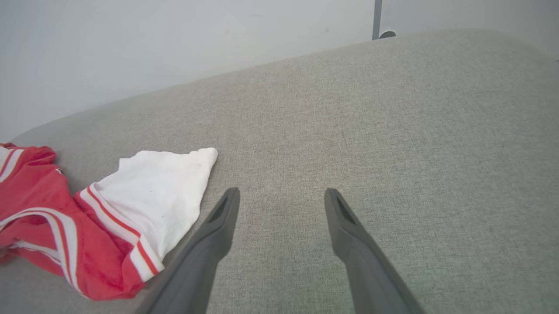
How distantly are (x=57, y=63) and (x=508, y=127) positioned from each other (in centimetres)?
87.4

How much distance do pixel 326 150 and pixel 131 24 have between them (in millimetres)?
543

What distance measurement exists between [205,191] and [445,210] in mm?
204

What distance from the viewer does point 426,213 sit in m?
0.159

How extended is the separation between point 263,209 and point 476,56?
12.70 inches

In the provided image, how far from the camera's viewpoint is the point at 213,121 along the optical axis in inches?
10.79

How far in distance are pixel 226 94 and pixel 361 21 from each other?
38.5 centimetres

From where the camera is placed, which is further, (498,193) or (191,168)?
(191,168)

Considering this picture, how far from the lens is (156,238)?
17.5cm

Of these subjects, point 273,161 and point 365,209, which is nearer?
point 365,209

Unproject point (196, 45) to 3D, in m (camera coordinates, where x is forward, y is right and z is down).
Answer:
(0.511, -0.198, -0.267)

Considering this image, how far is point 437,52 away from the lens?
27.9cm

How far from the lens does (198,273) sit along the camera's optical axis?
66 millimetres

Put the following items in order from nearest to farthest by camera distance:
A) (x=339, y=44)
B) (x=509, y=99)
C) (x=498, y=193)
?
(x=498, y=193), (x=509, y=99), (x=339, y=44)

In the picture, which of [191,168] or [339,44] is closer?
[191,168]

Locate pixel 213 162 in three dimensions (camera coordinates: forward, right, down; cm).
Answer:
(22.4, -6.8, 0.7)

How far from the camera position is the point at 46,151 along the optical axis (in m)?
0.321

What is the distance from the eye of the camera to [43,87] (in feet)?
1.857

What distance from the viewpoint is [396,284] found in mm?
63

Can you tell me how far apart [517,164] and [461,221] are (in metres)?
0.076

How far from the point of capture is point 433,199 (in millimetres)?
164

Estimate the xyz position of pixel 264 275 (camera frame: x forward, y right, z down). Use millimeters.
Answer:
(159, -11, 89)

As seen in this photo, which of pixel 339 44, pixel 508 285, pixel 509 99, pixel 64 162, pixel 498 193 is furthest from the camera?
pixel 339 44
